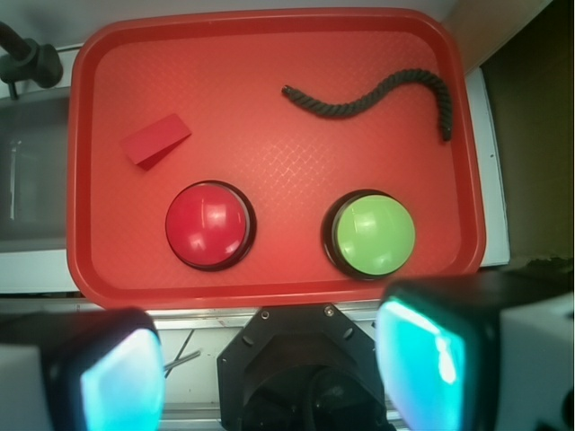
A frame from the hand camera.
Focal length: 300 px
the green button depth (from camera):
264 mm
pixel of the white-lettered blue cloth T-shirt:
not in this picture
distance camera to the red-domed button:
263 mm
